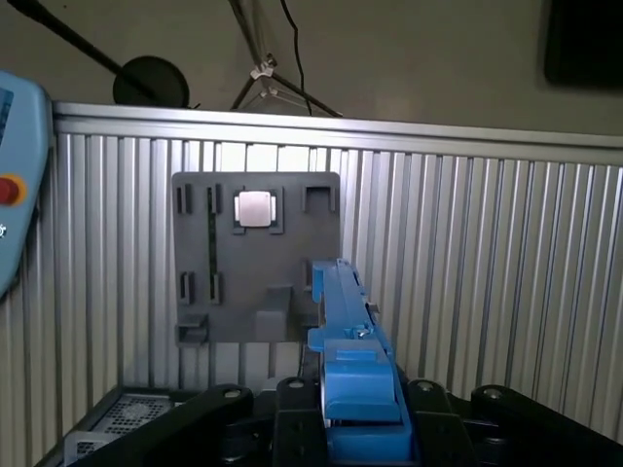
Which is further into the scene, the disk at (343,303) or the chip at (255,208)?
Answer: The chip is the more distant one.
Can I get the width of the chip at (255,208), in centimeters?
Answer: I'd say 5.0 cm.
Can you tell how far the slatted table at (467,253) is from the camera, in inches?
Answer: I'd say 19.6 in.
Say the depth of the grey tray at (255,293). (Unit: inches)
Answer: Roughly 18.9 in from the viewpoint.
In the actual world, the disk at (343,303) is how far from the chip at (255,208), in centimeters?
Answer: Best guess: 30.0 cm.
